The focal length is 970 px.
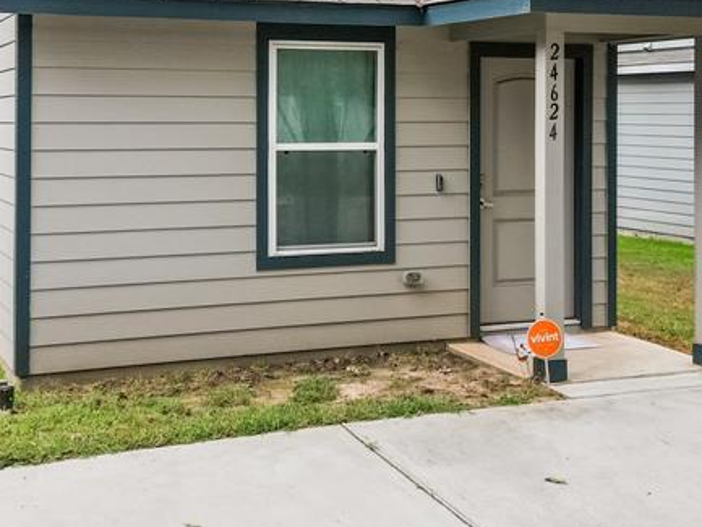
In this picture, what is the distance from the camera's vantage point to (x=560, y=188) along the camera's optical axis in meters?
5.90

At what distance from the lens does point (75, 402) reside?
550cm

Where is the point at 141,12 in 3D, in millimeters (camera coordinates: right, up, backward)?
(-1196, 1429, -5321)

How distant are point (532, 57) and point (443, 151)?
1.00 m

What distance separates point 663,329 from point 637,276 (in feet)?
9.41

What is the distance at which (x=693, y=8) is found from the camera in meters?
5.77

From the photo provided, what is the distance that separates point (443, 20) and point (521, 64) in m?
1.16

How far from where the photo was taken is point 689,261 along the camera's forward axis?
1214cm

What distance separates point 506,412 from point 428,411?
426 millimetres

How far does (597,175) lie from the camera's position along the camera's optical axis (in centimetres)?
727

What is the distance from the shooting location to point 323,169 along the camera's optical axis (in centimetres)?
638

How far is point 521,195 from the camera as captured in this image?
23.4 feet

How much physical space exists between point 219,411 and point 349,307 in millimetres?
1406

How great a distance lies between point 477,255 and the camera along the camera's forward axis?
22.6 ft

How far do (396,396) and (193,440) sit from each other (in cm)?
134

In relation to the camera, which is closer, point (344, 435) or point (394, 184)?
point (344, 435)

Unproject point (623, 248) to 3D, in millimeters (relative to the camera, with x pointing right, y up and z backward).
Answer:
(3654, 240, -13457)

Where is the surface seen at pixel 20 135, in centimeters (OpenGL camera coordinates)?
(-193, 74, -547)

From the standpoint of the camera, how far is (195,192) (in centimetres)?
601
